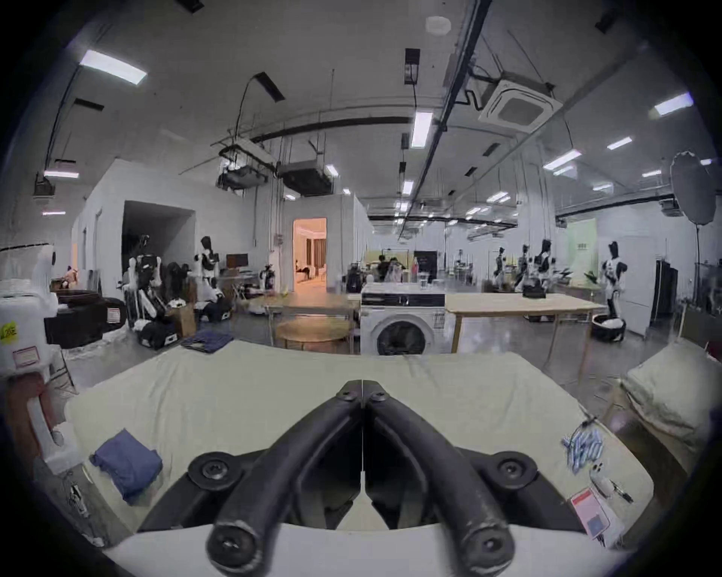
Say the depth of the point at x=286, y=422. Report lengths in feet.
1.8 feet
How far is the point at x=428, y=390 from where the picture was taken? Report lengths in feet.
2.4 feet
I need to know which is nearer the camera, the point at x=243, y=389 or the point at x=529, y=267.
the point at x=243, y=389
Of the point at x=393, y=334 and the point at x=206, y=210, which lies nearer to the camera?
the point at x=393, y=334
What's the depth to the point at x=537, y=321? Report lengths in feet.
10.2 feet
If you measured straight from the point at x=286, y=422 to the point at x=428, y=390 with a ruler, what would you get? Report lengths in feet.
1.7 feet
